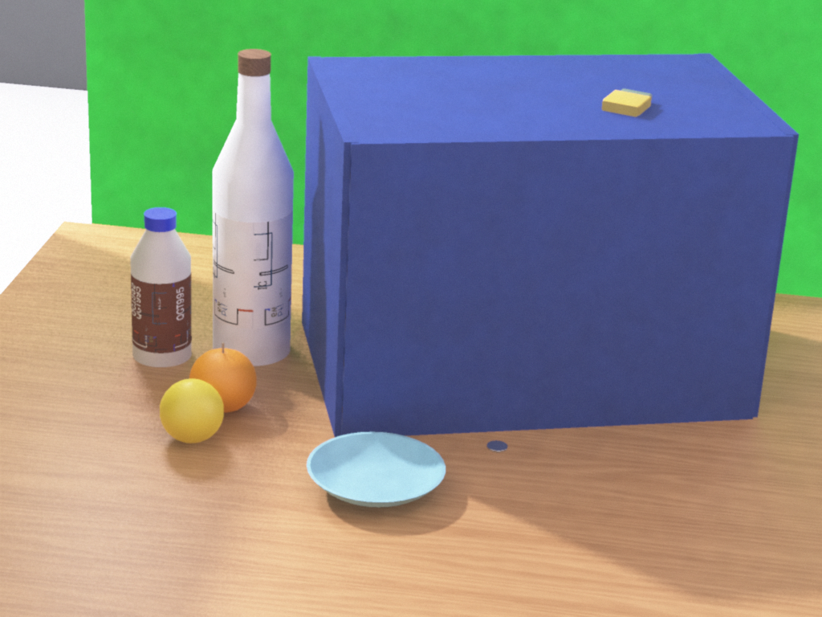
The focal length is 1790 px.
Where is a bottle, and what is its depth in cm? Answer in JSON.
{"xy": [253, 226], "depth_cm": 166.5}
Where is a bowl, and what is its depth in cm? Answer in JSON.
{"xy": [376, 468], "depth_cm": 155.3}
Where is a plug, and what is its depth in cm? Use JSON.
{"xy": [627, 102], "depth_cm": 159.0}
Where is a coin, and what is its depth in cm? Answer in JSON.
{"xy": [497, 446], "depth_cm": 160.3}
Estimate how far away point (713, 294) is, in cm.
161.1
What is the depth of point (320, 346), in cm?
168.0
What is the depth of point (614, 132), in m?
1.544
